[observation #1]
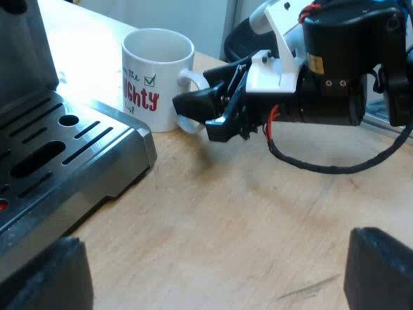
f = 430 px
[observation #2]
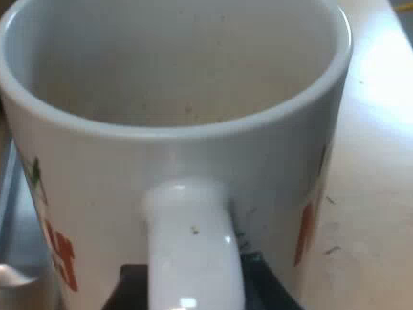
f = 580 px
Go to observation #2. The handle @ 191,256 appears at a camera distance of 9.8 centimetres.
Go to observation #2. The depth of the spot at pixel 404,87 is 45.1 centimetres.
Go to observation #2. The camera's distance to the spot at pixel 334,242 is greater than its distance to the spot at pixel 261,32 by 17.8 centimetres.
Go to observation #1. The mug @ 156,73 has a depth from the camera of 45.5 centimetres.
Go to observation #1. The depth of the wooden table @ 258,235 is 40.8 centimetres.
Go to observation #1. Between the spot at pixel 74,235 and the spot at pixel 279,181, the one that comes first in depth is the spot at pixel 74,235.
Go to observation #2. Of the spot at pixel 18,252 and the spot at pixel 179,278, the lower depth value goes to the spot at pixel 179,278.
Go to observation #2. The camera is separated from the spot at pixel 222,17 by 16.8 centimetres.
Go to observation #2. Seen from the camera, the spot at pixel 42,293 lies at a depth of 26.2 centimetres.
